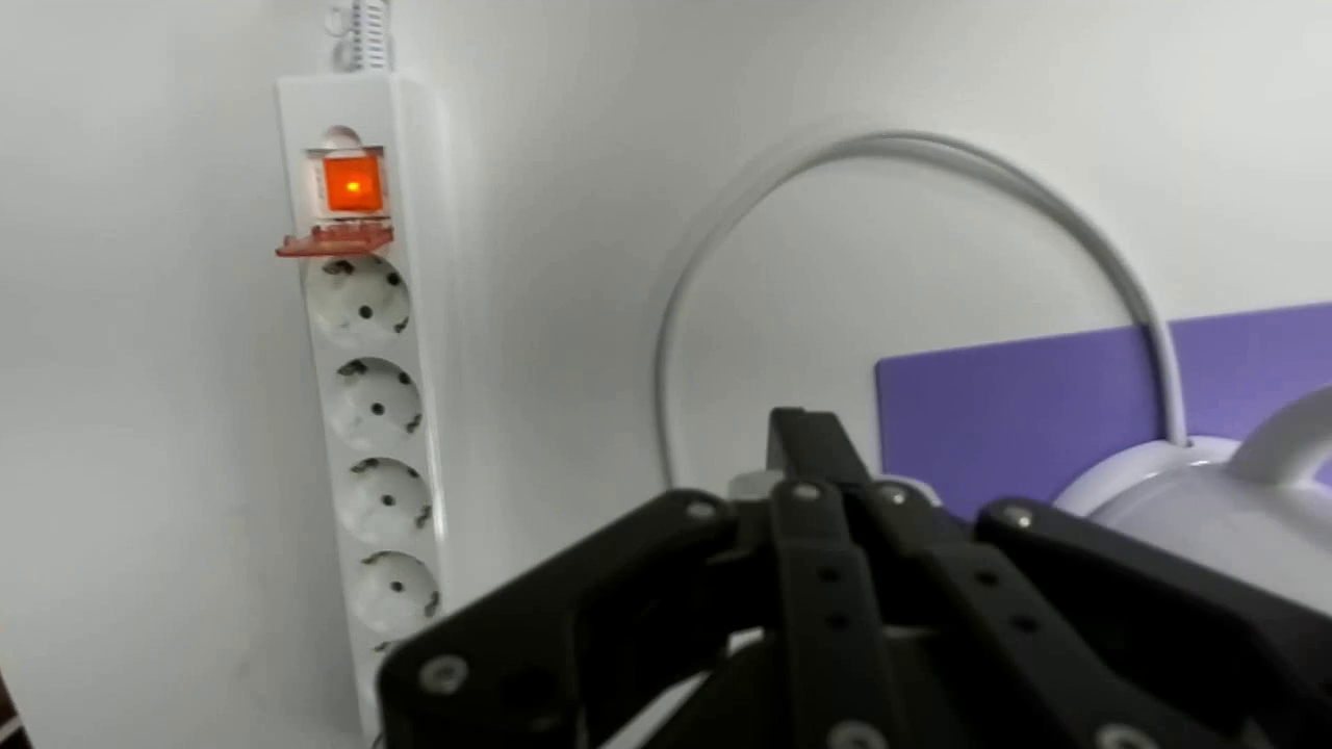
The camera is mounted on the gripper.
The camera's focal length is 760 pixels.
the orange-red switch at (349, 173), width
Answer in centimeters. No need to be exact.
2
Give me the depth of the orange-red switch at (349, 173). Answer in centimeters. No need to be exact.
29
